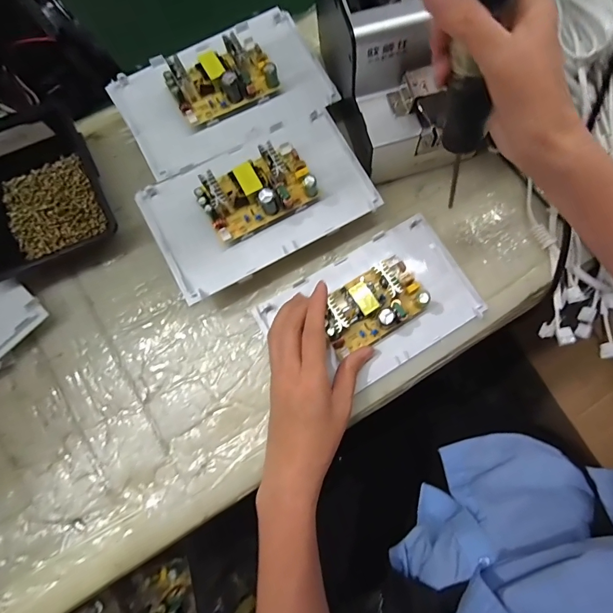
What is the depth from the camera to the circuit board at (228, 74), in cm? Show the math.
Edge pixels: (174, 98), (267, 55)
True size parallel to the image plane ~ 9.9 cm
Size in the image = sqrt((267 - 174)**2 + (98 - 55)**2) = 102 px
Focal length ~ 390 px
Distance from the camera = focal length * true size / size in the image = 390 * 9.9 / 102 = 37.9 cm
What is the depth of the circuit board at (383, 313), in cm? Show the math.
Edge pixels: (328, 340), (420, 283)
True size parallel to the image plane ~ 10.0 cm
Size in the image = sqrt((420 - 328)**2 + (340 - 283)**2) = 108 px
Distance from the camera = focal length * true size / size in the image = 390 * 10.0 / 108 = 36.1 cm
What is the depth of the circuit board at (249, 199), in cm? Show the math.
Edge pixels: (206, 215), (305, 162)
True size parallel to the image plane ~ 10.0 cm
Size in the image = sqrt((305 - 206)**2 + (215 - 162)**2) = 112 px
Distance from the camera = focal length * true size / size in the image = 390 * 10.0 / 112 = 34.8 cm
